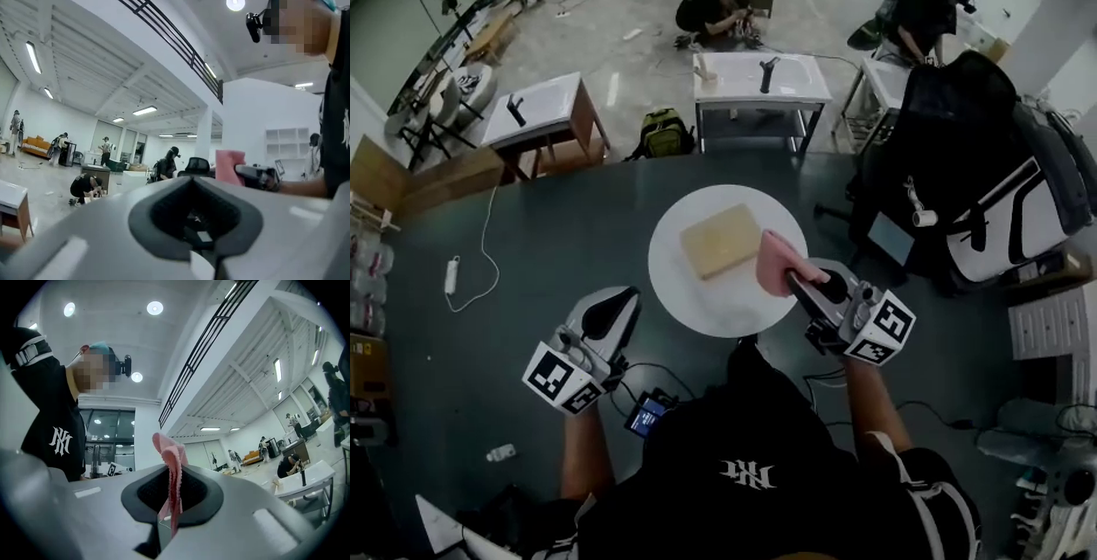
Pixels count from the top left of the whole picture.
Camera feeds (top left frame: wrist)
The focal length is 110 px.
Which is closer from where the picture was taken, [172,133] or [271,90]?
[271,90]

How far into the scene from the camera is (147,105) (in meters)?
3.611

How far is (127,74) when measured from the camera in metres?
2.077

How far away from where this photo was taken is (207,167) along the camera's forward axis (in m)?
1.497

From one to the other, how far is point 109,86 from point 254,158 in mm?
4160

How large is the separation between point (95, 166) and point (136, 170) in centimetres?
301.8

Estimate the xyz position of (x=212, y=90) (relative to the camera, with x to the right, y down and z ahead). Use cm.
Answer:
(115.5, -155.3, 305.5)

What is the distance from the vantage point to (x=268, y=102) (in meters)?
2.064

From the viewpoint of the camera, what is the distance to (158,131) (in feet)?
21.217

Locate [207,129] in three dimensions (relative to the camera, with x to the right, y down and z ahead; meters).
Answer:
(0.749, -0.225, 2.412)

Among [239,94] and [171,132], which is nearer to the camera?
[239,94]

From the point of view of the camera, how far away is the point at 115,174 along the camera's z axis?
5.458 m

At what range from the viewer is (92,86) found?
2697 mm

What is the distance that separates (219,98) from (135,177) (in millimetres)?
3994

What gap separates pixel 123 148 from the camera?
6206 mm

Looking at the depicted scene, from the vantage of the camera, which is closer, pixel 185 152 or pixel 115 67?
pixel 115 67

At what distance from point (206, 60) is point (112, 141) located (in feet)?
20.848

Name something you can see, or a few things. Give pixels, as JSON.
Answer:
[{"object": "hall", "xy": [63, 155]}]
